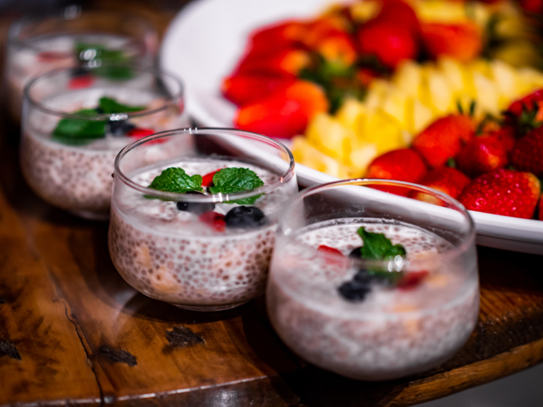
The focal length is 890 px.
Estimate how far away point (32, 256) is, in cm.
43.7
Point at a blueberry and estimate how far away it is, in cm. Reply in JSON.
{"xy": [245, 217], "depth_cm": 35.5}
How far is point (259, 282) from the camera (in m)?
0.371
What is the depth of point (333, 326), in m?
0.326
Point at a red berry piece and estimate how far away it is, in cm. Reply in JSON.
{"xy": [412, 280], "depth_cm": 31.9}
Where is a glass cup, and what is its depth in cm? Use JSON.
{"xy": [370, 286], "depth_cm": 32.0}
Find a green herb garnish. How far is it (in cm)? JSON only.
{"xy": [105, 61], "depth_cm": 53.8}
